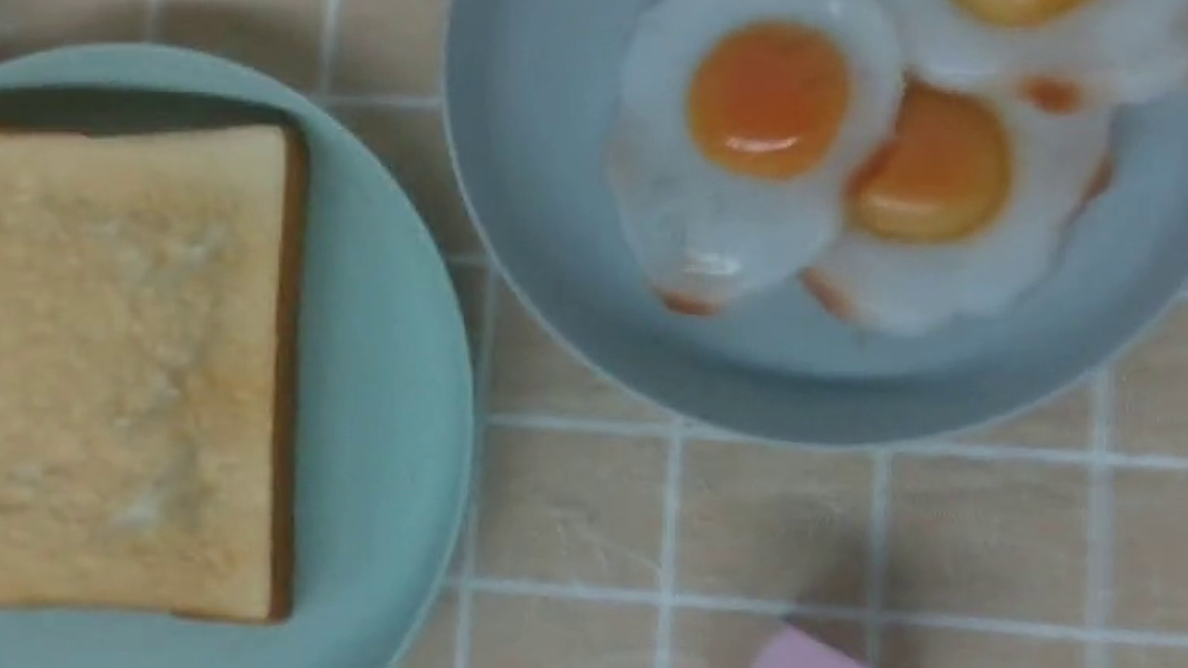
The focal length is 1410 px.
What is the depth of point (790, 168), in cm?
32.5
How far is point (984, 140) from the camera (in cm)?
32.1
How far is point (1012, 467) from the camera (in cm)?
32.2
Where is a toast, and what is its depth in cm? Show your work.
Position in the image: (39, 464)
Edges: (35, 605), (45, 133)
Apparent size = √((45 - 35)² + (605 - 133)²) = 472 px
Real size ≈ 11.1 cm
Distance from the camera = focal length · real size / apparent size = 1410 · 11.1 / 472 = 33.2 cm
